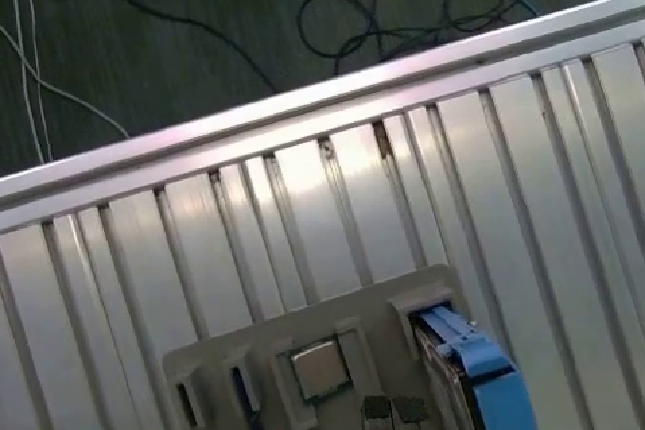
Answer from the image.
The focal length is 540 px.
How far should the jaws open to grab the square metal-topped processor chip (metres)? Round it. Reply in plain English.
The breadth of the square metal-topped processor chip is about 0.03 m.
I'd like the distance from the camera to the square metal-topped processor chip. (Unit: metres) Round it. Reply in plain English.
The camera sees the square metal-topped processor chip at a depth of 0.35 m.
